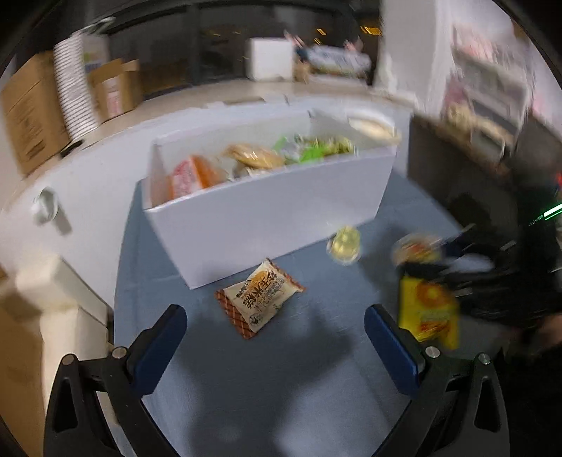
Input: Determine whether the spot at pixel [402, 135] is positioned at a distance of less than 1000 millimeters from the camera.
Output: Yes.
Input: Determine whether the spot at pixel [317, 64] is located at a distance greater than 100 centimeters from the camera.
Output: No.
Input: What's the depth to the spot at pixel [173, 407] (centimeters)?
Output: 14.3 centimeters.
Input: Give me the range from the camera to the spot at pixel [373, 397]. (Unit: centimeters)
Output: 15.2 centimeters.
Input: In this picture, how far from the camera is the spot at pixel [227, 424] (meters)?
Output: 0.138 meters.
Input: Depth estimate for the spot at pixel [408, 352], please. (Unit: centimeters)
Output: 6.6 centimeters.
